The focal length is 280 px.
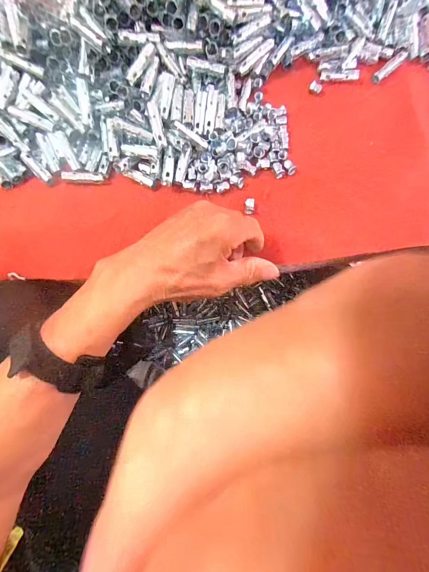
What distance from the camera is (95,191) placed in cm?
28.4

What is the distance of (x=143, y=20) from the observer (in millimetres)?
265

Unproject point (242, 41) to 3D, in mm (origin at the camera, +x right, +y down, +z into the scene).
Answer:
(28, -243, 276)

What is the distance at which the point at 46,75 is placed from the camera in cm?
26.6

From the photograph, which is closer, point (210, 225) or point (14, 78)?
point (210, 225)

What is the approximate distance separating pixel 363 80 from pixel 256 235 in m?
0.223

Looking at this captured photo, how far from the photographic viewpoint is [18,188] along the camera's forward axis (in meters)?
0.280

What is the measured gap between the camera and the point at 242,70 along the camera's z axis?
287 millimetres

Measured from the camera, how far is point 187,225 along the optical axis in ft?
0.724

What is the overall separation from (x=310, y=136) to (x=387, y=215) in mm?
117

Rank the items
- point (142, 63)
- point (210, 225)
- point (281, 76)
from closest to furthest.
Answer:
point (210, 225) → point (142, 63) → point (281, 76)

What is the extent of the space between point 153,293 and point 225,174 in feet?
0.495

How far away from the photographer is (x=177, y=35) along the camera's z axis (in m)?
0.271

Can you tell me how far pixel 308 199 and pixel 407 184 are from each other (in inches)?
4.11

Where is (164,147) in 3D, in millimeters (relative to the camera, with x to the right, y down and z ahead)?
(-50, -138, 276)

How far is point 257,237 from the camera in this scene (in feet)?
0.838

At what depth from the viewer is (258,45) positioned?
27.9 cm

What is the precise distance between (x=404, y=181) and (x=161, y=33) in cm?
28.6

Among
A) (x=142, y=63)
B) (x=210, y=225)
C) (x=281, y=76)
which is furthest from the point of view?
(x=281, y=76)

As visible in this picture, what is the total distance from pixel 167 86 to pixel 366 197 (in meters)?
0.228

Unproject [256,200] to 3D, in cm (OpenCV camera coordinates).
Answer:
(4.3, -8.8, 28.4)

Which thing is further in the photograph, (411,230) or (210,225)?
(411,230)
